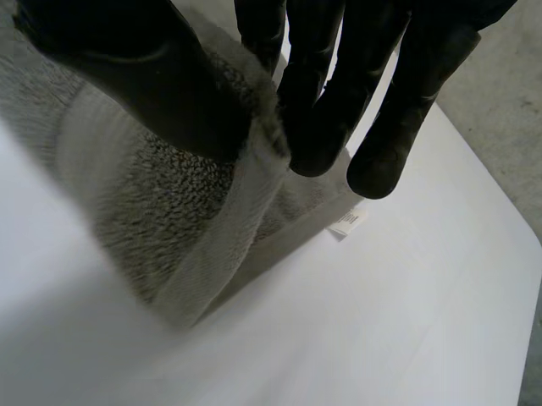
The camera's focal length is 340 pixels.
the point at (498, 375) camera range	34.8 centimeters
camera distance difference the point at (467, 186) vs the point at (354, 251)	21.5 centimeters
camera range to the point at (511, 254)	49.6 centimeters
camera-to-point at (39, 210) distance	18.3 centimeters
